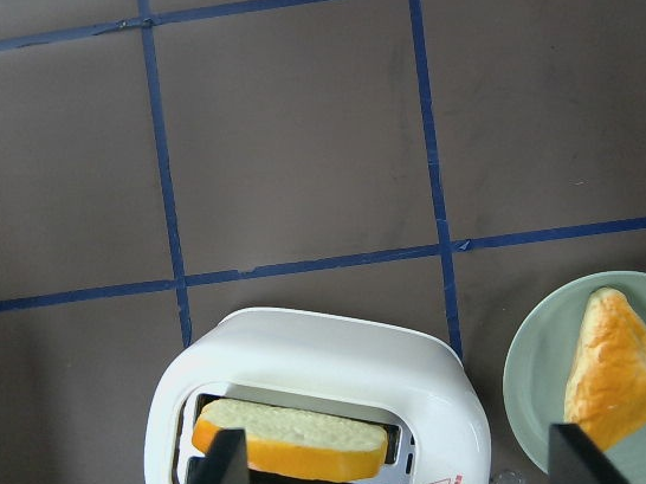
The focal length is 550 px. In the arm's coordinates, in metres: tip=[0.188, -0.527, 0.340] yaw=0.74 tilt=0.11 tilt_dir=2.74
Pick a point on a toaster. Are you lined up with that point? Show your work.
Toaster: at (392, 376)
Spot straight below the gripper: (386, 310)
Error right in the picture ≈ 0.002 m
Error up in the picture ≈ -0.025 m
Picture right, in the arm's axes = (cos(yaw), sin(yaw)) = (cos(0.74), sin(0.74)) = (0.738, 0.674)
Picture up, in the arm's axes = (-sin(yaw), cos(yaw)) = (-0.674, 0.738)
Move = error right * picture right + error up * picture up = 0.002 * (0.738, 0.674) + (-0.025) * (-0.674, 0.738) = (0.018, -0.017) m
New position = tip + move = (0.188, -0.527) + (0.018, -0.017) = (0.206, -0.544) m
Length of the move = sqrt(0.018^2 + (-0.017)^2) = 0.025 m
Lined up (within 0.02 m)? 0.025 >= 0.02, so no
